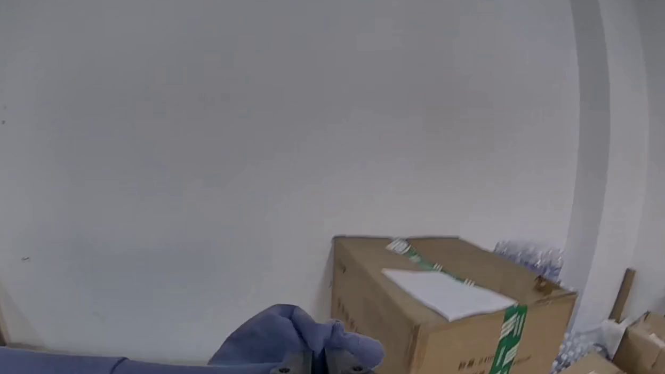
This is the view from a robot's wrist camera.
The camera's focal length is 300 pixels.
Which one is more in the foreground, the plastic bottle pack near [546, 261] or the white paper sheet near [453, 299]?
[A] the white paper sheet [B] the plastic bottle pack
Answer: [A]
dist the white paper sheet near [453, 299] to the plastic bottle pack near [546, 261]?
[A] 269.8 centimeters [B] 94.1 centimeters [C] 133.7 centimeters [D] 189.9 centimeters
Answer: [B]
